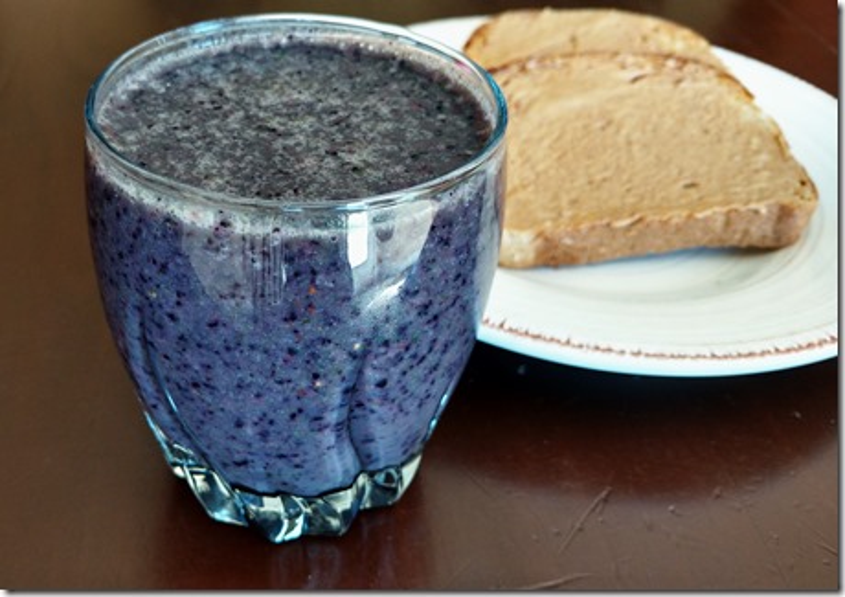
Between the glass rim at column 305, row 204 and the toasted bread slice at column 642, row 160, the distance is 21.6 centimeters.
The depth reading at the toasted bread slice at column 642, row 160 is 53.0 centimeters.
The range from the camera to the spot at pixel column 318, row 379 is 35.6 centimeters.
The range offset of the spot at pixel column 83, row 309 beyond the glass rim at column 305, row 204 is 12.1 centimeters.
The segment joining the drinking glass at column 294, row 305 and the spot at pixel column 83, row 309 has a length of 12.7 centimeters.
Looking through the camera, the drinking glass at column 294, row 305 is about 34.3 centimeters away.
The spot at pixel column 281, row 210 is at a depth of 33.4 centimeters.
